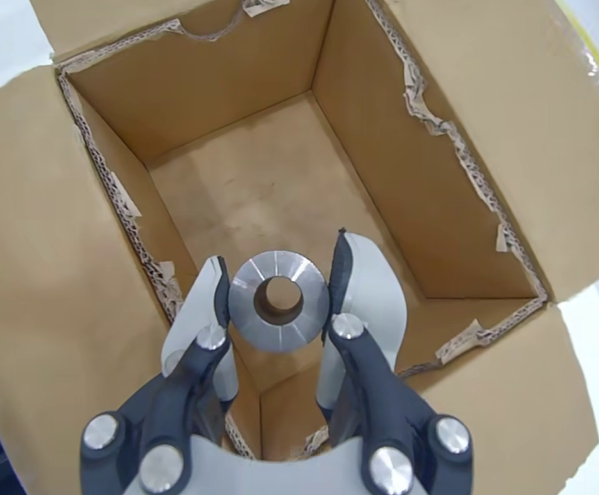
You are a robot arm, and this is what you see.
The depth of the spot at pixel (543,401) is 0.199 metres.
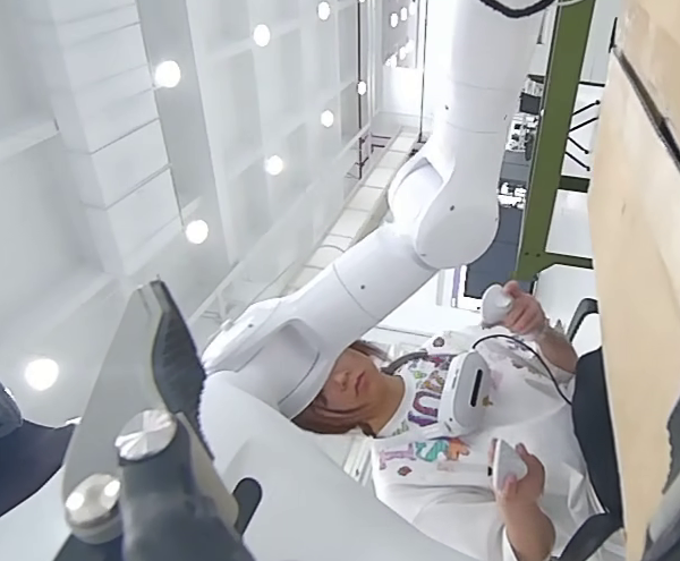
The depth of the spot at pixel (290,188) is 6.445 metres.
